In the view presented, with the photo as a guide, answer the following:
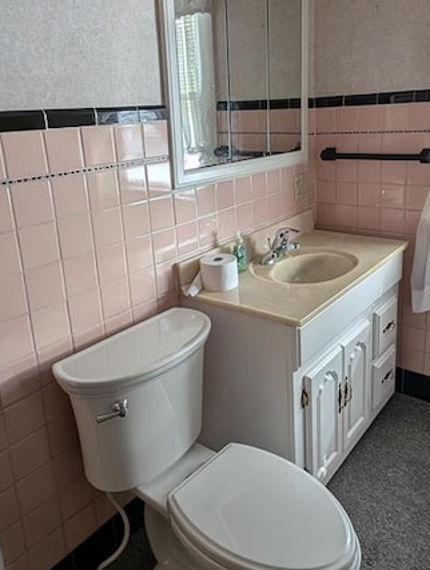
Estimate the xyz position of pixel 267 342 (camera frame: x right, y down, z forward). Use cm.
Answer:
(16, 17, 150)

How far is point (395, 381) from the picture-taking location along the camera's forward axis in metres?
2.39

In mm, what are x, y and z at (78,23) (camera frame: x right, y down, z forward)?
(-359, -692, 1229)

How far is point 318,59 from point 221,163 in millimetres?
822

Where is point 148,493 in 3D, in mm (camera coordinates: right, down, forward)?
(-179, 563, 1400)

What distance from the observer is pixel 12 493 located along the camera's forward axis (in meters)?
1.36

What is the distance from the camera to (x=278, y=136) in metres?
2.05

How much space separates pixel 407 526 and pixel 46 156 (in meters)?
1.66

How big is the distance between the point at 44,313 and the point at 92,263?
19 centimetres

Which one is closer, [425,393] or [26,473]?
[26,473]

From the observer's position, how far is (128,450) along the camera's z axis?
4.40ft

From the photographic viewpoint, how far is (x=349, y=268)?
1902 mm

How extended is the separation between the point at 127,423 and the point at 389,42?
1.79 meters

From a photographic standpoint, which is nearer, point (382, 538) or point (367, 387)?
point (382, 538)

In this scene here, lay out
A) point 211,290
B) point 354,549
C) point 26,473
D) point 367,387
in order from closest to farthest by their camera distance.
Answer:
point 354,549 → point 26,473 → point 211,290 → point 367,387

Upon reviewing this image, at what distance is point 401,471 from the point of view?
1.95 metres

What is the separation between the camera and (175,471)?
148 cm

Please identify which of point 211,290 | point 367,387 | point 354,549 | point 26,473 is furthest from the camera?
point 367,387

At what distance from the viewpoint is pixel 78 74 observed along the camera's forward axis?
125cm

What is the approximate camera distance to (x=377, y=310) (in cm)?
196

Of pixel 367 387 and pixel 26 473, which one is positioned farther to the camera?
pixel 367 387

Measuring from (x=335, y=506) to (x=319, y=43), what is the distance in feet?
6.12

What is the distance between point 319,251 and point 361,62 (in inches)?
33.6
